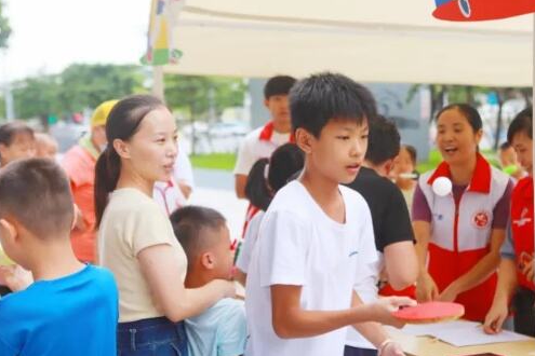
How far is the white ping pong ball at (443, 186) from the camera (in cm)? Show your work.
Endpoints: (431, 186), (452, 186)
Real span ~ 8.0 cm
Apparent span = 452 - 431 = 21 px
Focal length ~ 740 px
Depth = focal length * real span / apparent span = 740 * 8.0 / 21 = 281.9 cm
